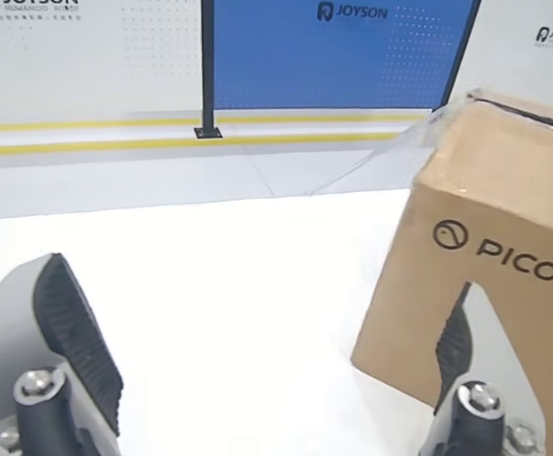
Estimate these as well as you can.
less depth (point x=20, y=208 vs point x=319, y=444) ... point x=319, y=444
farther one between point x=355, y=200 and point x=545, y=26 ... point x=545, y=26
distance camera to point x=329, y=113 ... 2.373 meters
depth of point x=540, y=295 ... 0.211 meters
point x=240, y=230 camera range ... 0.448 meters
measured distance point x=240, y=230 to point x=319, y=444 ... 0.252 meters
